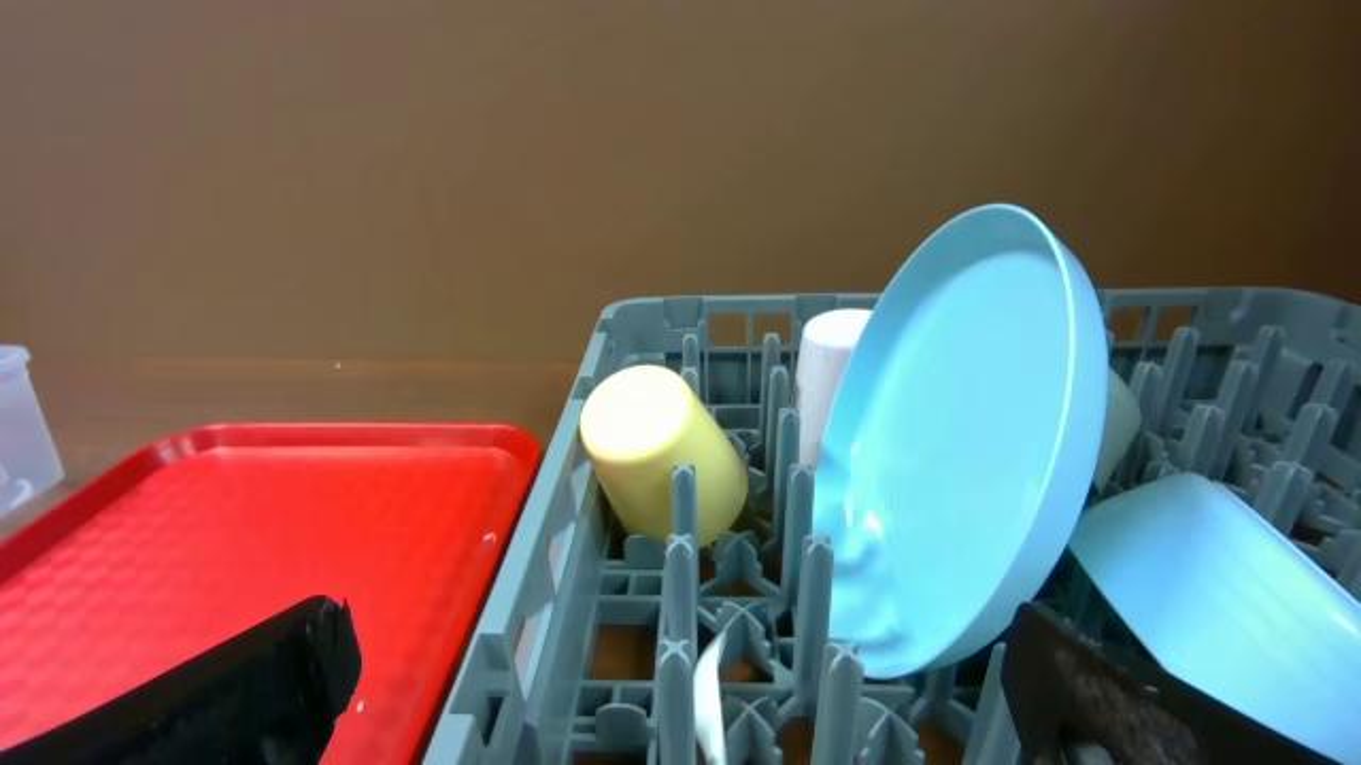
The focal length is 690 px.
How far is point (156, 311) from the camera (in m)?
0.68
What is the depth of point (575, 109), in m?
0.56
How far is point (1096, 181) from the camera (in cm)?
55.0
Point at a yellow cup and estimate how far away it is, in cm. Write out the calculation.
Position in the image: (649, 428)
Edges: (607, 495), (715, 423)
Apparent size = sqrt((715 - 607)^2 + (495 - 423)^2) = 130 px
Physical size ≈ 6.2 cm
Depth = focal length * physical size / apparent size = 690 * 6.2 / 130 = 32.9 cm
